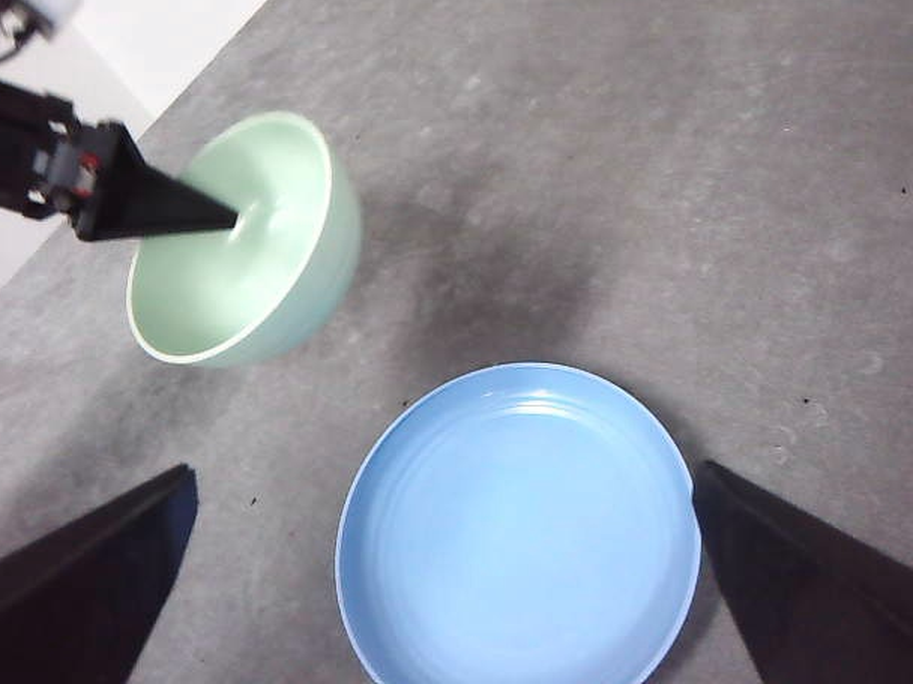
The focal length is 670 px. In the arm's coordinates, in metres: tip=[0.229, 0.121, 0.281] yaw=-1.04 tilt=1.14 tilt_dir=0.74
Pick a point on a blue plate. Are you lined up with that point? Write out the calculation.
Blue plate: pixel (521, 527)
Spot straight below the gripper: below the picture
Offset right in the picture ≈ -0.059 m
Offset up in the picture ≈ 0.105 m
Picture right, in the arm's axes = (cos(yaw), sin(yaw)) = (cos(-1.04), sin(-1.04)) = (0.506, -0.862)
Picture up, in the arm's axes = (-sin(yaw), cos(yaw)) = (0.862, 0.506)
Move = offset right · picture right + offset up · picture up = -0.059 · (0.506, -0.862) + 0.105 · (0.862, 0.506) = (0.061, 0.104) m
Goal = tip + move = (0.229, 0.121) + (0.061, 0.104) = (0.290, 0.225) m
Length of the move = √(0.061² + 0.104²) = 0.121 m
Lined up (within 0.02 m)? 0.121 ≥ 0.02, so no
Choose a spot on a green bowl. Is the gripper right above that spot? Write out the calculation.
Green bowl: pixel (254, 240)
Spot straight below the gripper: below the picture
Offset right in the picture ≈ -0.170 m
Offset up in the picture ≈ 0.245 m
Picture right, in the arm's axes = (cos(yaw), sin(yaw)) = (cos(-1.04), sin(-1.04)) = (0.506, -0.862)
Picture up, in the arm's axes = (-sin(yaw), cos(yaw)) = (0.862, 0.506)
Move = offset right · picture right + offset up · picture up = -0.170 · (0.506, -0.862) + 0.245 · (0.862, 0.506) = (0.125, 0.271) m
Goal = tip + move = (0.229, 0.121) + (0.125, 0.271) = (0.354, 0.392) m
Length of the move = √(0.125² + 0.271²) = 0.298 m
Lined up (within 0.02 m)? 0.298 ≥ 0.02, so no
